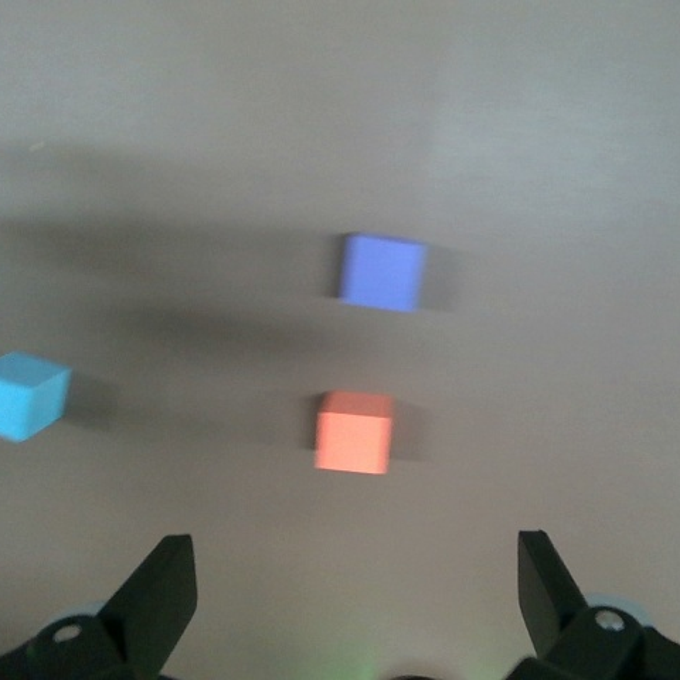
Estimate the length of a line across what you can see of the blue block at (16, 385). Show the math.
Actual span ≈ 8.6 cm
Opposite edges: (3, 437), (24, 354)
Span in the image = √((24 − 3)² + (437 − 354)²) = 86 px
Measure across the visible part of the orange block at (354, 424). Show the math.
Actual span ≈ 7.9 cm
Opposite edges: (350, 470), (357, 392)
Span in the image = √((357 − 350)² + (470 − 392)²) = 78 px
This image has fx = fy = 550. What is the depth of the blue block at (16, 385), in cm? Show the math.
Distance = focal length × actual span / span in the image = 550 × 8.6 / 86 = 55.0 cm
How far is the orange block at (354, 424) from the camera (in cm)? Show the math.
Distance = focal length × actual span / span in the image = 550 × 7.9 / 78 = 55.7 cm
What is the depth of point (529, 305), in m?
0.545
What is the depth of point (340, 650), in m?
0.679
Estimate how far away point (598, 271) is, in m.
0.532
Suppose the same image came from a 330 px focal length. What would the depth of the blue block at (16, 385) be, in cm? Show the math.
Distance = focal length × actual span / span in the image = 330 × 8.6 / 86 = 33.0 cm
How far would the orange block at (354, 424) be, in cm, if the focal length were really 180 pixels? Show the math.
Distance = focal length × actual span / span in the image = 180 × 7.9 / 78 = 18.2 cm
